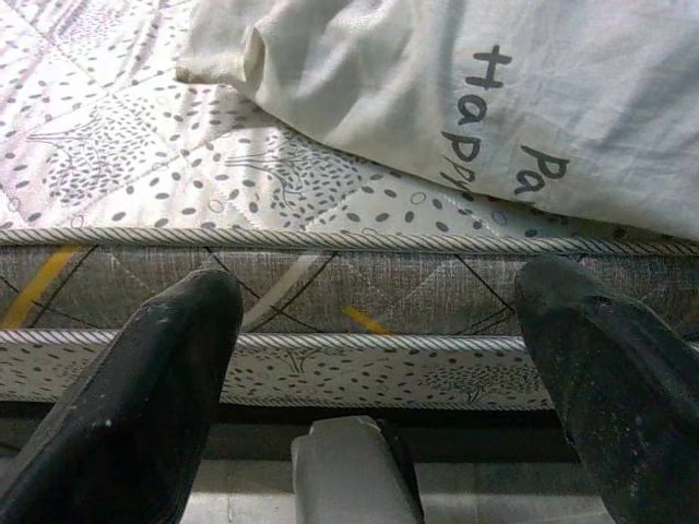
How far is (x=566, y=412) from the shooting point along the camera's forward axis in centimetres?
8.2

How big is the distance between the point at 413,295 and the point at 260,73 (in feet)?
0.525

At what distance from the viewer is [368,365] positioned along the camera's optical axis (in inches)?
12.44

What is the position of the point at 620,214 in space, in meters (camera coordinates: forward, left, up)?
(0.203, -0.122, 0.021)

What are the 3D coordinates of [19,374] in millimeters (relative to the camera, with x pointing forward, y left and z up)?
(333, 249, -85)

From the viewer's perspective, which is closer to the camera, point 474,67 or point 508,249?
point 474,67

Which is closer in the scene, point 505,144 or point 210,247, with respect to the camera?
point 505,144

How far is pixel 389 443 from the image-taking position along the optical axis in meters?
0.275

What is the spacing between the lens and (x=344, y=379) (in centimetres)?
33.6

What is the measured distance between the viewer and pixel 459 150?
0.230 meters

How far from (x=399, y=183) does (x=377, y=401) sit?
192 mm

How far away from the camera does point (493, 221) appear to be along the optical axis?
262 mm

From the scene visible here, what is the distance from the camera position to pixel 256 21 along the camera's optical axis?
0.252 m

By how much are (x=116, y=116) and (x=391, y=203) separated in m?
0.206

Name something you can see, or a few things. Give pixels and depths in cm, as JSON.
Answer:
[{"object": "pillow", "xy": [459, 98], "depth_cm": 21.1}]

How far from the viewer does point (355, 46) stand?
0.751 ft

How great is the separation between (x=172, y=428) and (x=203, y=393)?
0.49 inches

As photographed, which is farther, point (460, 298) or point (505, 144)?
point (460, 298)
